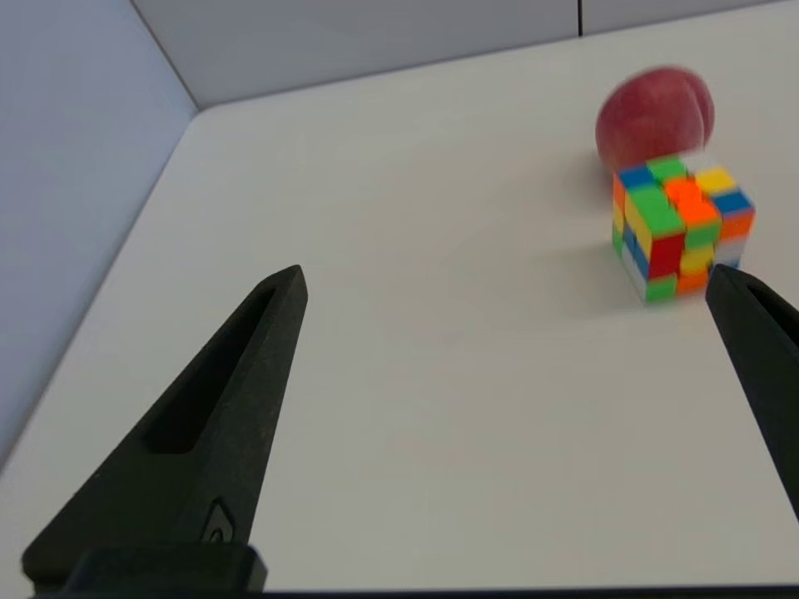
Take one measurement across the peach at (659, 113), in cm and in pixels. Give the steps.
True span ≈ 7.1 cm
Edge pixels: (595, 131), (712, 99)
Apparent span = √((712 − 595)² + (131 − 99)²) = 121 px
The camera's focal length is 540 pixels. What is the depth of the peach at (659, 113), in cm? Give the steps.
Distance from the camera = focal length × true span ÷ apparent span = 540 × 7.1 ÷ 121 = 31.7 cm
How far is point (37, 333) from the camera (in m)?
0.367
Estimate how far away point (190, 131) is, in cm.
54.3
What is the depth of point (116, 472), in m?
0.069
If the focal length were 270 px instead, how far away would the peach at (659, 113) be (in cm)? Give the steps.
Distance from the camera = focal length × true span ÷ apparent span = 270 × 7.1 ÷ 121 = 15.8 cm
